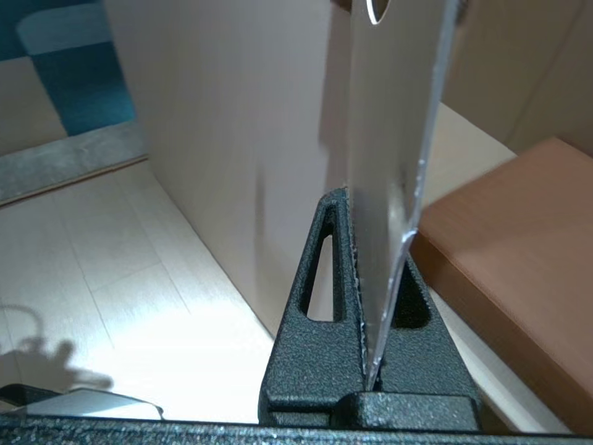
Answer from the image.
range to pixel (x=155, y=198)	132 centimetres
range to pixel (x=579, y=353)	48 centimetres
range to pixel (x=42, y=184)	133 centimetres
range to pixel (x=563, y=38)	72 centimetres
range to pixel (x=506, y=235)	60 centimetres
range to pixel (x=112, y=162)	140 centimetres
